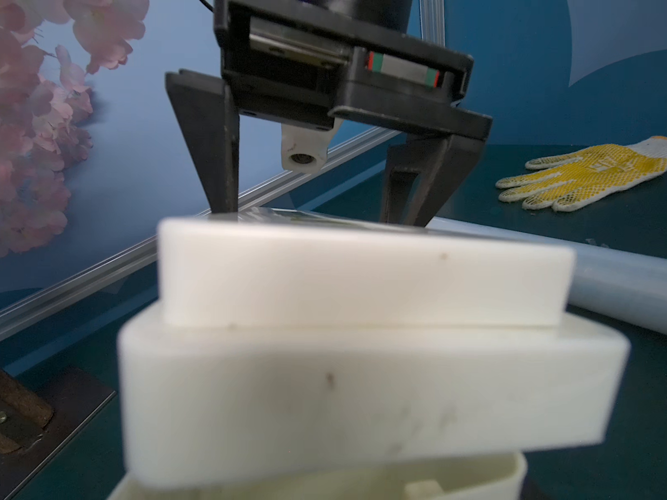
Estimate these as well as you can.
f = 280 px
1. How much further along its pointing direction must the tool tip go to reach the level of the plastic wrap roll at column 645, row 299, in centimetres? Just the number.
10.1
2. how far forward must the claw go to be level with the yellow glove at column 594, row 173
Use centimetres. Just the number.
28.2
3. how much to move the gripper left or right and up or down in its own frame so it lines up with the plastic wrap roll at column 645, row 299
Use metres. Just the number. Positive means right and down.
(0.223, 0.020)
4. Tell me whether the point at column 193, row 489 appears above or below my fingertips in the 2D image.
below
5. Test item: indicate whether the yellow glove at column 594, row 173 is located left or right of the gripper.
right
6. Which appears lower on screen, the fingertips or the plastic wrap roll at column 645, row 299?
the fingertips
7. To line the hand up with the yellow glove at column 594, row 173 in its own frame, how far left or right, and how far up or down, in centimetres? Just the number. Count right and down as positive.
(32.1, -2.7)
